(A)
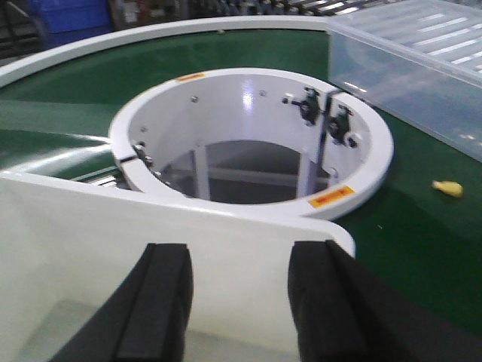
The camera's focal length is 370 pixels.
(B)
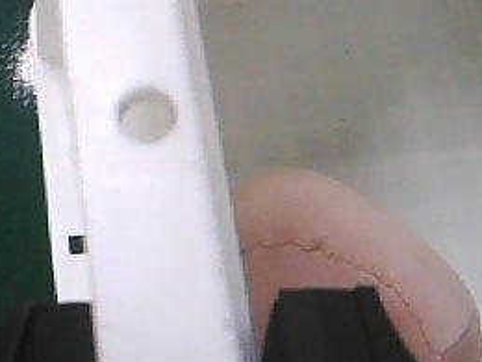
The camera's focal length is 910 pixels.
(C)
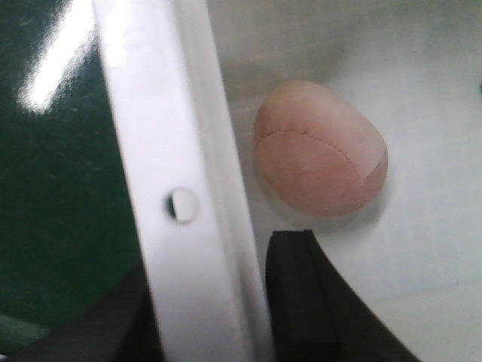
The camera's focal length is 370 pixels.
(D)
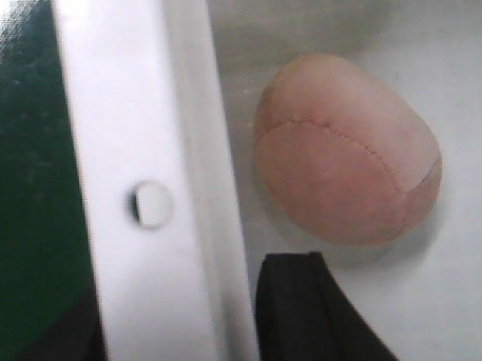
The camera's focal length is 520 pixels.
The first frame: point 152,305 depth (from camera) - 3 inches.
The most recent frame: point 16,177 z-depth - 11 inches.
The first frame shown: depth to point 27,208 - 17 inches.
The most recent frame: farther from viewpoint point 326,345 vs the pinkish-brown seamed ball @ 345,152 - The pinkish-brown seamed ball @ 345,152.
